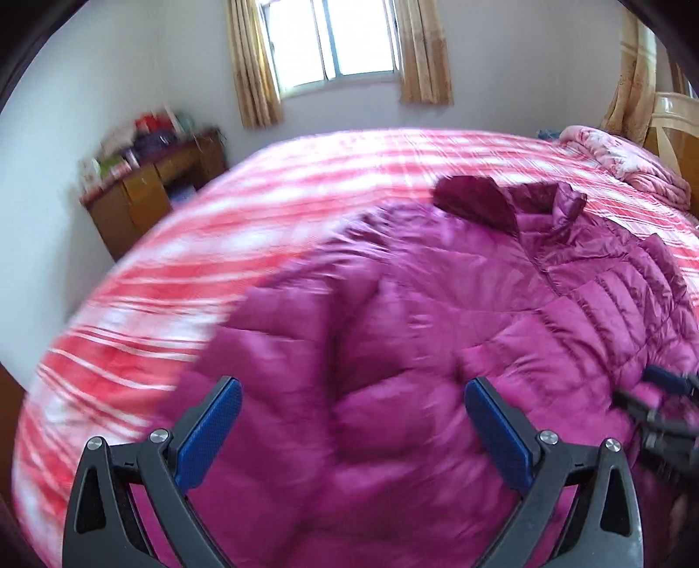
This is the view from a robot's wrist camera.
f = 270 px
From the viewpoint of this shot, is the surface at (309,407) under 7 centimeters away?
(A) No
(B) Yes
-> (A) No
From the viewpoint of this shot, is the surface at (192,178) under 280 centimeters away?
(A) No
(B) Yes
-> (B) Yes
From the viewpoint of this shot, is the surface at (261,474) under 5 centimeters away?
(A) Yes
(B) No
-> (B) No
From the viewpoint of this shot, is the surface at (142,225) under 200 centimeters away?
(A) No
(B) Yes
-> (B) Yes
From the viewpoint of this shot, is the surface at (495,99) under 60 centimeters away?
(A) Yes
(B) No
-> (B) No
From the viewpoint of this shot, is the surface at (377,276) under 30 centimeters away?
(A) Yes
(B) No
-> (A) Yes
